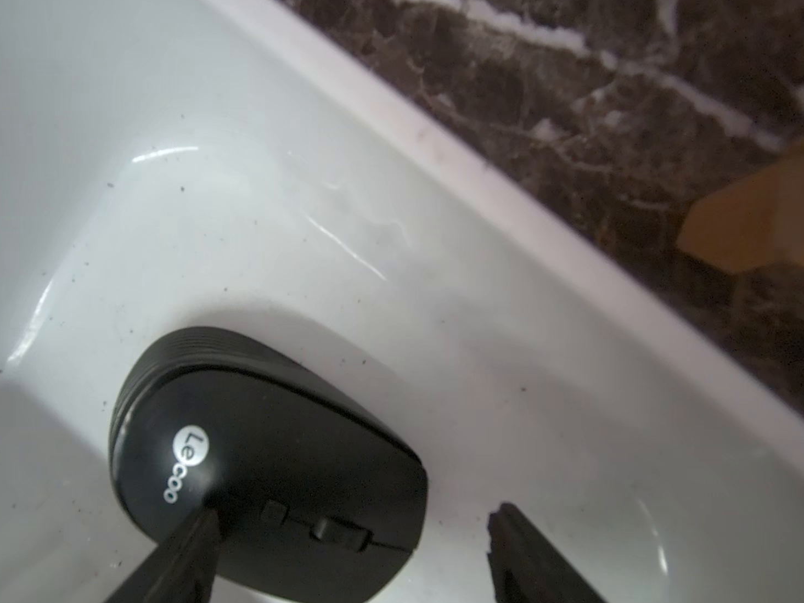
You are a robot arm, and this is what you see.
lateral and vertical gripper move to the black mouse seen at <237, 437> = 3 centimeters left, 2 centimeters up
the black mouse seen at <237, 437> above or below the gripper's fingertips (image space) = above
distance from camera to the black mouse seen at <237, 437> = 10 centimeters
